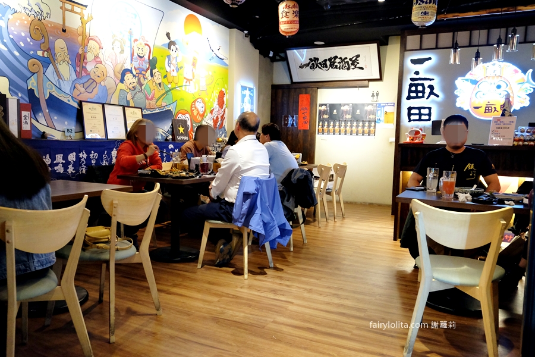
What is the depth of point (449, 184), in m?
2.472
